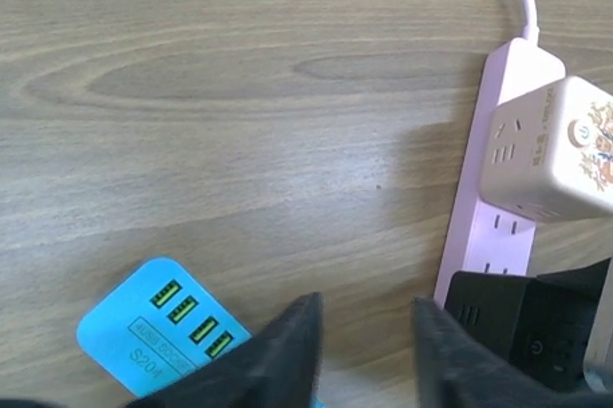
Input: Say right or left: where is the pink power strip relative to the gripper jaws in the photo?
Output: right
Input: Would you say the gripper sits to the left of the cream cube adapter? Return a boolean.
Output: true
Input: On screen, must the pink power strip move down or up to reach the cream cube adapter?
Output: up
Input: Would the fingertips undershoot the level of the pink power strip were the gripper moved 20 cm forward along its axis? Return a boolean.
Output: false
